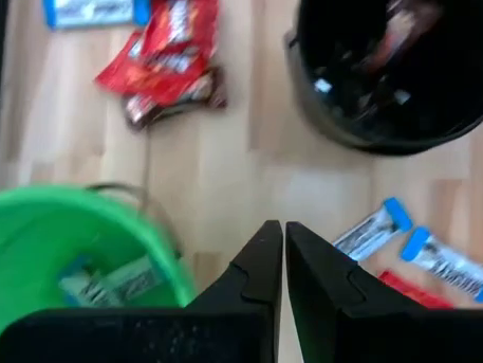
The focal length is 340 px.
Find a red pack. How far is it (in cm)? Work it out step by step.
Position in the image: (181, 30)
Edge pixels: (149, 24), (217, 27)
Apparent size = √((217 - 149)² + (27 - 24)²) = 68 px
Physical size ≈ 6.1 cm
Depth = focal length × physical size / apparent size = 340 × 6.1 / 68 = 30.5 cm
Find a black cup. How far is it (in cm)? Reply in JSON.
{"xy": [451, 71], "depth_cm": 27.3}
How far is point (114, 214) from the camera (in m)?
0.181
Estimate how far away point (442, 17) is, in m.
0.265
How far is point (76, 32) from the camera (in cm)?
31.9
